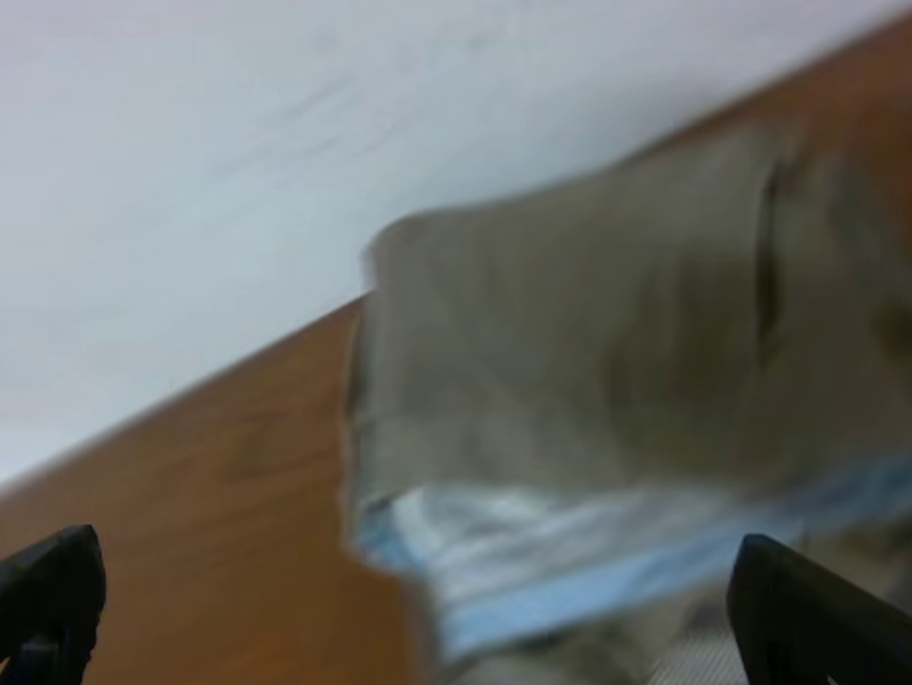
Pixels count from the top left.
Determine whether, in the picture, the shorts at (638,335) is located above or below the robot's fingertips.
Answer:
Above
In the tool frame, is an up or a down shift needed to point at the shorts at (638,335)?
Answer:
Down
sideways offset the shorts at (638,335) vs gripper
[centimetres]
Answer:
Right 9.9 cm
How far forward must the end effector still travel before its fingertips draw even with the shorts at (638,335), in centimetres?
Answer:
19.3 cm
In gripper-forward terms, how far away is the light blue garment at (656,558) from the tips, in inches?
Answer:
4.4 in
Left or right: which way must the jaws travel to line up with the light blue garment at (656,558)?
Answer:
Right
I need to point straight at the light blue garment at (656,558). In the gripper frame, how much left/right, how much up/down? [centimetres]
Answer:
Right 8.9 cm / down 9.8 cm
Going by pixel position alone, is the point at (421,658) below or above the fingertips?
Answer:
Below
